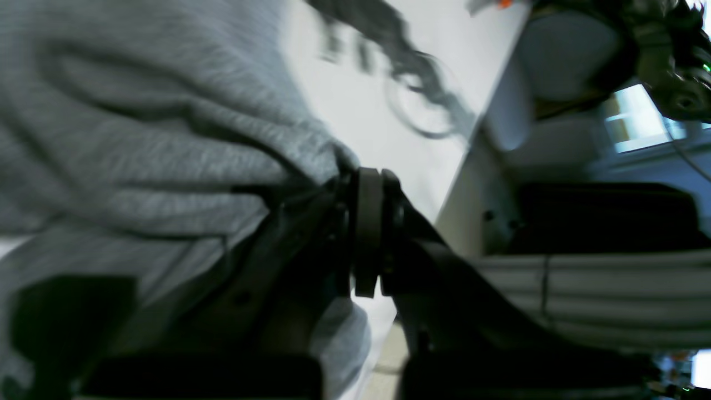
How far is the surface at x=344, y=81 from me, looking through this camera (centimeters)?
29.5
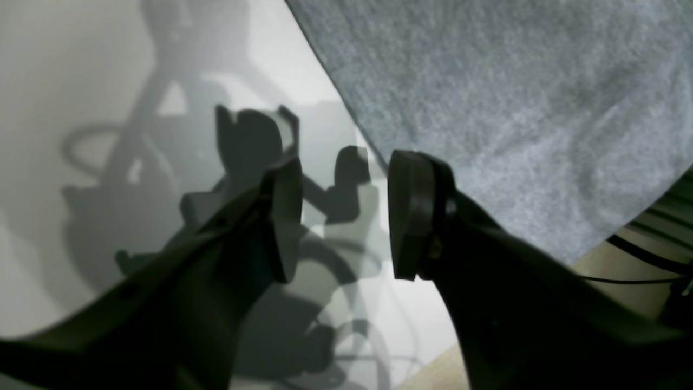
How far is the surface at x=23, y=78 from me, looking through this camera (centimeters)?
13.2
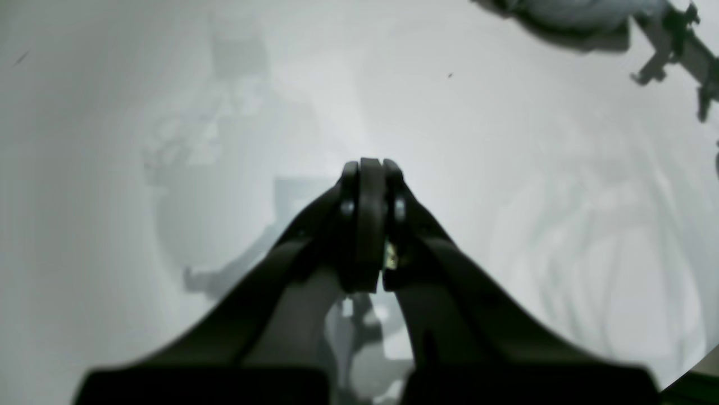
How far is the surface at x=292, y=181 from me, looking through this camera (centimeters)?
22.9
